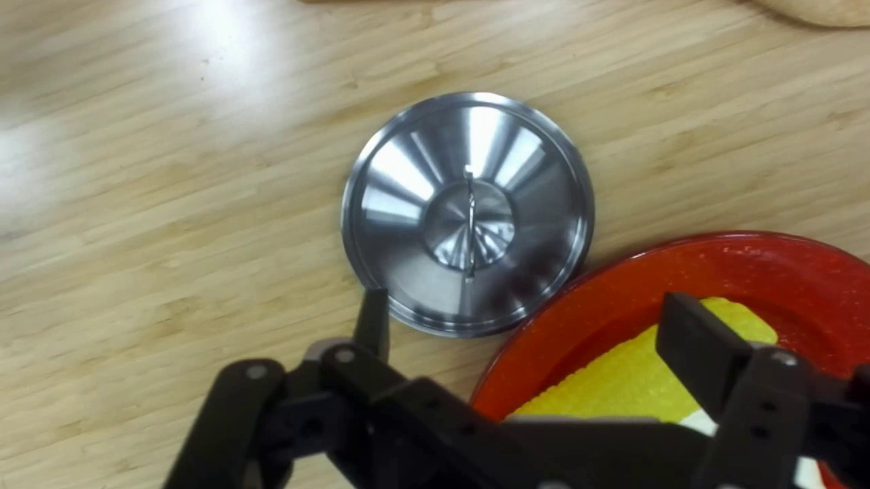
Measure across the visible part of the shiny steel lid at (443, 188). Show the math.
True size ≈ 12.1 cm
Endpoints: (384, 126), (548, 297)
Size in pixels = √((548 - 384)² + (297 - 126)²) = 237 px
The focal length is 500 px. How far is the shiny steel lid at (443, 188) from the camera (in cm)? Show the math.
Depth = focal length × true size / size in pixels = 500 × 12.1 / 237 = 25.5 cm
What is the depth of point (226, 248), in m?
0.251
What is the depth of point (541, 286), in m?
0.261
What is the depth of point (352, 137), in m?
0.236
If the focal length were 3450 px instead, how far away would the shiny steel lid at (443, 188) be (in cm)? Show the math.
Depth = focal length × true size / size in pixels = 3450 × 12.1 / 237 = 176.1 cm
